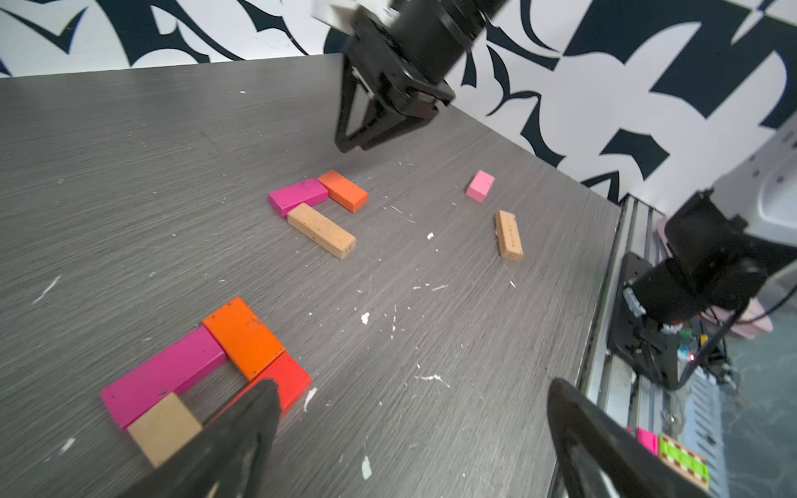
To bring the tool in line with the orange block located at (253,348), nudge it left.
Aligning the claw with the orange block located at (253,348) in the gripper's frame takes 0.114 m to the left and 0.074 m down.
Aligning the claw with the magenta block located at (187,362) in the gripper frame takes 0.152 m to the left and 0.070 m down.
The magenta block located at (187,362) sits 0.182 m from the gripper's fingertips.
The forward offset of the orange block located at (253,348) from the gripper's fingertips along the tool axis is 0.088 m.
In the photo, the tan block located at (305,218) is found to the left of the gripper.
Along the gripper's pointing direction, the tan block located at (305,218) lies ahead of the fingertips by 0.216 m.
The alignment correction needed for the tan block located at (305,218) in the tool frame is 0.109 m to the left and 0.030 m down.
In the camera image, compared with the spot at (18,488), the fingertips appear higher.
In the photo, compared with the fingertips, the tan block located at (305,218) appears higher.
